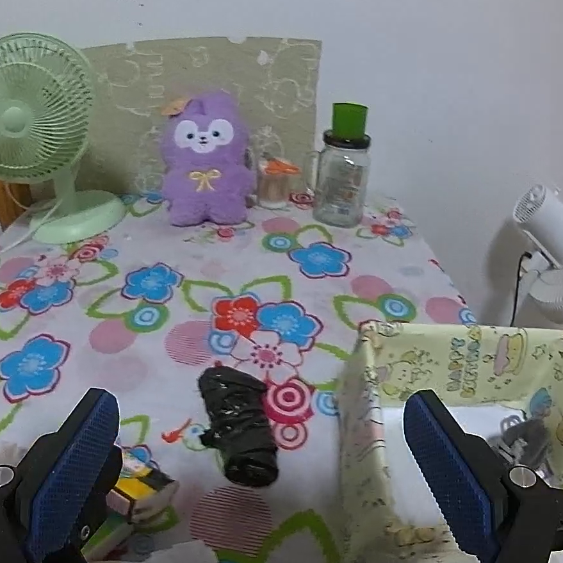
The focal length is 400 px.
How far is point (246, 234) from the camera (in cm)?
57.8
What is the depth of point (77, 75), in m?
0.407
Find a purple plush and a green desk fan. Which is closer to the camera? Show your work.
Purple plush: pixel (207, 182), depth ≈ 56.9 cm
Green desk fan: pixel (23, 100), depth ≈ 39.0 cm
Depths: 39.0 < 56.9
Closer: green desk fan
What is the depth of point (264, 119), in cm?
64.6
